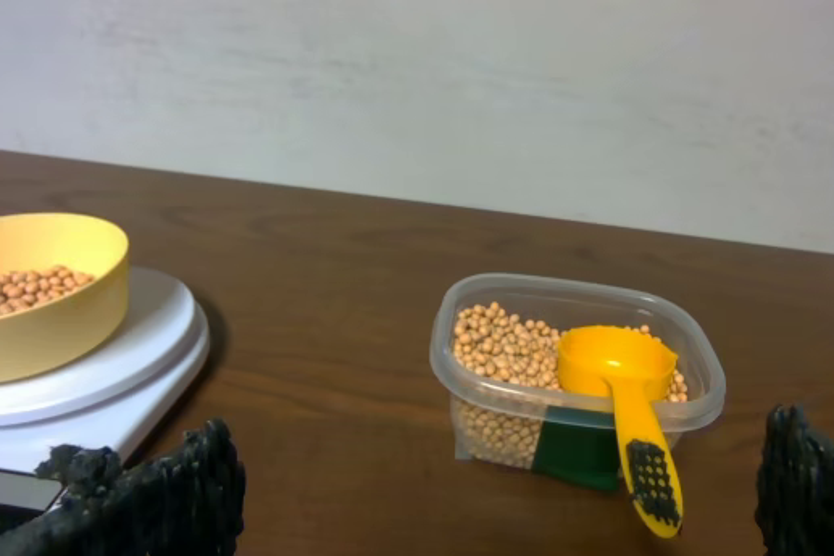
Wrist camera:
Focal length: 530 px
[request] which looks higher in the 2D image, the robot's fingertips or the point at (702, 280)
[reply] the point at (702, 280)
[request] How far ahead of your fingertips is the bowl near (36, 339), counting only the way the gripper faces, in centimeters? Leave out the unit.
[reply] 14.1
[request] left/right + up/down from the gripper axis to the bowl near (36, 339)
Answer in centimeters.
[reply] left 21.7; down 5.4
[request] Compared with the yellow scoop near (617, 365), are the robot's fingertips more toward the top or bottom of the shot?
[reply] bottom
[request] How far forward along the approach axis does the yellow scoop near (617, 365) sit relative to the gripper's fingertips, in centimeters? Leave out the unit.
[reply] 17.9
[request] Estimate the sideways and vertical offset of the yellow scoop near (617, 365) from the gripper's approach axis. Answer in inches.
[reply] right 2.8; down 3.6
